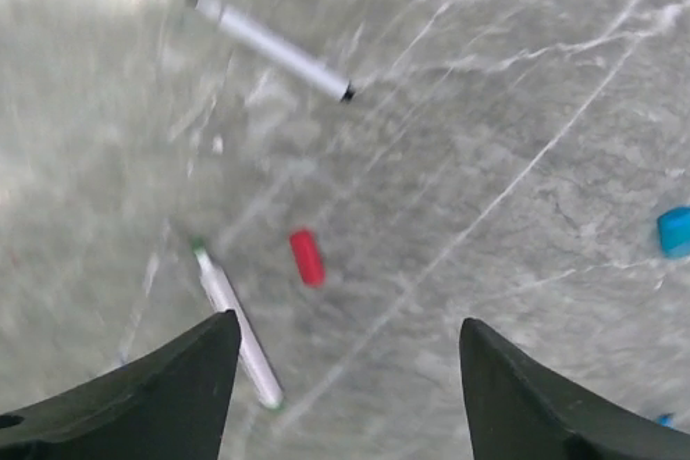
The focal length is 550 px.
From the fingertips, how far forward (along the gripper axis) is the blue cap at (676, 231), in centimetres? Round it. The blue cap at (676, 231) is 18 centimetres ahead.
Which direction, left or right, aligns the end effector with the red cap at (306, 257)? Left for the red cap at (306, 257).
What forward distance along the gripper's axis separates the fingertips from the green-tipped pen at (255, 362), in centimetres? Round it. Roughly 7 centimetres ahead of the tips.
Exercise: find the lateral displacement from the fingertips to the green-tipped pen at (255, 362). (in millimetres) Roughly 60 millimetres left for the green-tipped pen at (255, 362).
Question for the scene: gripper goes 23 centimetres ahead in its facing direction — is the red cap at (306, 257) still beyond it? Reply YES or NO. NO
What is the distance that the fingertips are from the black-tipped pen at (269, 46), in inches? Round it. Estimated at 7 inches.
